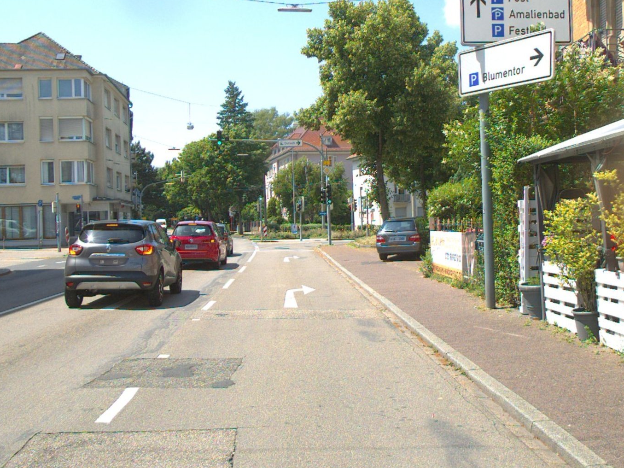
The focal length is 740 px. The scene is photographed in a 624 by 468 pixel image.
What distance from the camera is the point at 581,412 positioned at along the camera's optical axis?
5855 mm

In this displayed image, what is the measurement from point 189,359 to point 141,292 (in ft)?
18.7

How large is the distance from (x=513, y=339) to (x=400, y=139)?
27.4 metres

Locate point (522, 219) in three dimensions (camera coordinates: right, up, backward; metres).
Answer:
(3.13, 0.21, -10.94)

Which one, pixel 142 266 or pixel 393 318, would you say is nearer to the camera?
pixel 393 318

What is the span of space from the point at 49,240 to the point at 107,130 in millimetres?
9751

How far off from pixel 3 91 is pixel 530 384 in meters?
53.9

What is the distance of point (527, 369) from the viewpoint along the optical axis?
7550mm

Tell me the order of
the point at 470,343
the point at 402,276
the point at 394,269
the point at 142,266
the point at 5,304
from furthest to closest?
the point at 394,269, the point at 402,276, the point at 5,304, the point at 142,266, the point at 470,343

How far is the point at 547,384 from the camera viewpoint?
6797mm

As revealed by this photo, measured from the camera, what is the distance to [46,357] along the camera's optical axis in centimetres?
895

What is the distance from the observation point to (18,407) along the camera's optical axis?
6.47 meters

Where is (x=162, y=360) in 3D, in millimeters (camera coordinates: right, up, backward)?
(-1706, -1382, -8605)

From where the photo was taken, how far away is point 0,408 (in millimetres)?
6525

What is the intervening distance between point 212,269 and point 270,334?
15847mm

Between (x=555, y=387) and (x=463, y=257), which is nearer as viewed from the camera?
(x=555, y=387)

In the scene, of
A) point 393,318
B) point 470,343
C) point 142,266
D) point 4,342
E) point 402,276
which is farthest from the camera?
point 402,276

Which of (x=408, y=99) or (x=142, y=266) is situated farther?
(x=408, y=99)

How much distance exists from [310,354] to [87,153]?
159ft

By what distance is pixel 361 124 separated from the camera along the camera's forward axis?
34.8 m

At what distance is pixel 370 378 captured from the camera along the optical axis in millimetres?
7475

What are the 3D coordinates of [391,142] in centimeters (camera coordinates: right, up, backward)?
(394, 434, -3679)

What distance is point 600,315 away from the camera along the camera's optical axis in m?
8.49
